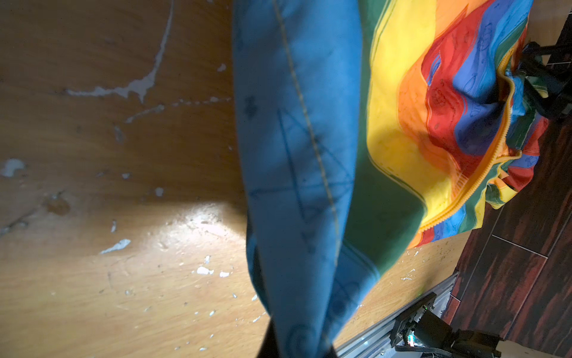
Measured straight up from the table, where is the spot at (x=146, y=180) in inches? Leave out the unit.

0.0

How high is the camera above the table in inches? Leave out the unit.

4.5

